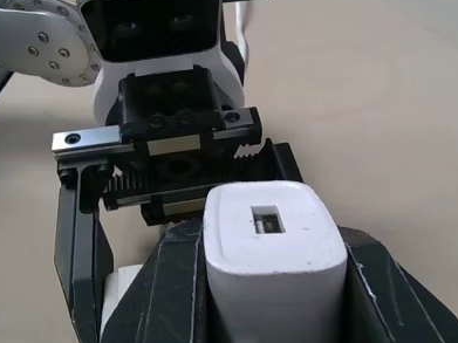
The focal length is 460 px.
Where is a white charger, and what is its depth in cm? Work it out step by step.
Position in the image: (275, 253)
Opposite edges: (219, 319), (339, 319)
Span in pixels = 339 - 219 = 120 px
True span ≈ 1.8 cm
Depth = focal length * true span / span in pixels = 460 * 1.8 / 120 = 6.9 cm
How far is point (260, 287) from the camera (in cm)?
6.6
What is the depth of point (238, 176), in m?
0.172
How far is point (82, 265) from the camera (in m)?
0.134
